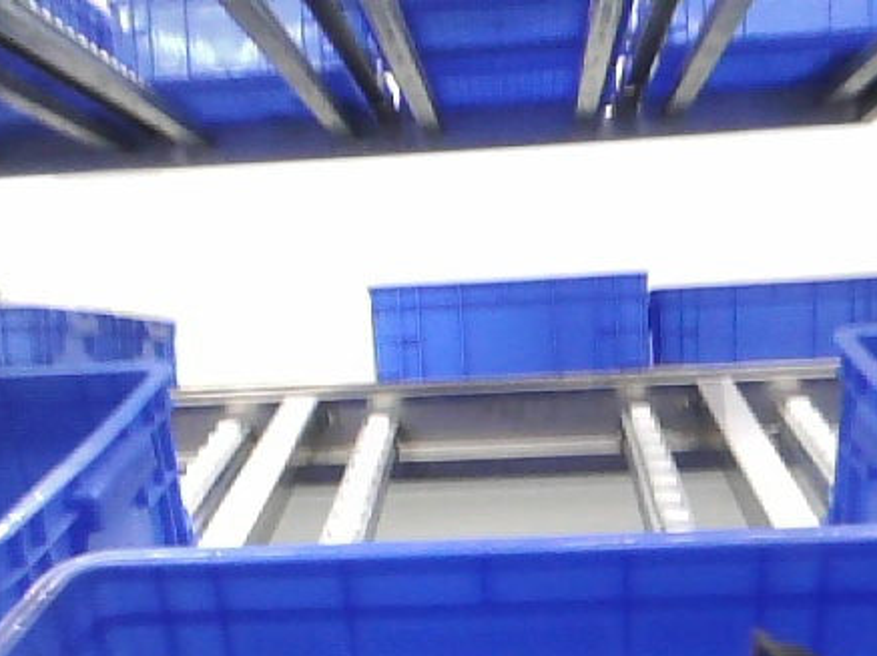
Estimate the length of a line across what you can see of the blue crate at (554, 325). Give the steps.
Physical span ~ 41.4 cm
Opposite edges: (375, 335), (646, 321)
Span in the image = sqrt((646 - 375)**2 + (335 - 321)**2) = 271 px
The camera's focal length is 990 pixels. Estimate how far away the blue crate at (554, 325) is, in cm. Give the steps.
Depth = focal length * physical span / span in the image = 990 * 41.4 / 271 = 151.2 cm
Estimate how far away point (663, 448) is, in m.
1.046
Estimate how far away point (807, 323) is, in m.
1.810
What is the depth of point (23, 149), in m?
2.108
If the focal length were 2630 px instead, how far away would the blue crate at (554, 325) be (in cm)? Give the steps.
Depth = focal length * physical span / span in the image = 2630 * 41.4 / 271 = 401.8 cm
